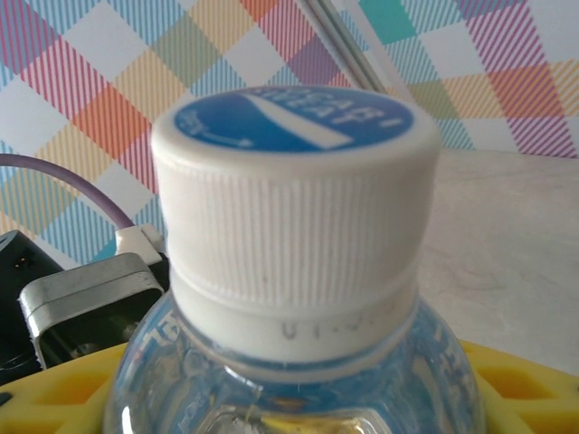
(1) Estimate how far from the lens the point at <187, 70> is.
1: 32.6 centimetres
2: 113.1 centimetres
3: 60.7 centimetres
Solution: 3
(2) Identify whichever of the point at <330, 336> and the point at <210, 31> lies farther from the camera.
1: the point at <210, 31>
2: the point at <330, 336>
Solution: 1
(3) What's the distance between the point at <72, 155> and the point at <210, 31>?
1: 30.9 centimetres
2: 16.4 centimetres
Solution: 1
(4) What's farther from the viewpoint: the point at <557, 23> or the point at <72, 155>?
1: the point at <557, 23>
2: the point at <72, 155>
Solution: 2
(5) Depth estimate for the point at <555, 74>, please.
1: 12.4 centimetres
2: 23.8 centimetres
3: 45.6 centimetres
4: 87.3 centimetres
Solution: 3
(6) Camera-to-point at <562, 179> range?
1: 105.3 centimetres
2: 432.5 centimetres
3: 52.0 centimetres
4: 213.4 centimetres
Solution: 3
